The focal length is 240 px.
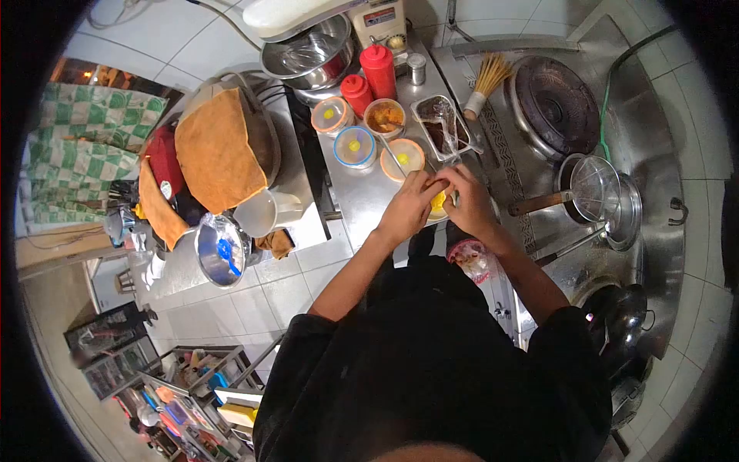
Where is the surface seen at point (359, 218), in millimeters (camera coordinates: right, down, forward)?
(-49, -37, 631)

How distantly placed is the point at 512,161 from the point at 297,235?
0.69 m

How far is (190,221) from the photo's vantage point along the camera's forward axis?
581 millimetres

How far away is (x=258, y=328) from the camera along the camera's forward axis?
1.59 metres

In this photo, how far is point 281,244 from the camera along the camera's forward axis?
636 millimetres

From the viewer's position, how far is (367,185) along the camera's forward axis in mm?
616

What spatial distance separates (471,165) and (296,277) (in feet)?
4.33

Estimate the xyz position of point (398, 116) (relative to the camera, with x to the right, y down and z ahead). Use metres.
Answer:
(0.051, -0.299, 0.558)

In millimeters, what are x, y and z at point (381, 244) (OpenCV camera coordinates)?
(5, 23, 441)

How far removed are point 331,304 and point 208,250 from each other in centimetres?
53.9

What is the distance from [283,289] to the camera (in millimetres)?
1526

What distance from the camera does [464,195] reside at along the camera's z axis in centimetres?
40.6

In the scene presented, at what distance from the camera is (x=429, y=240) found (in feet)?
4.48

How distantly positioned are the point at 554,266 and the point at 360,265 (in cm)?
68.3

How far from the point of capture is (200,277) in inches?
28.22

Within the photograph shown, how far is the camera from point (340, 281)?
1.388 ft
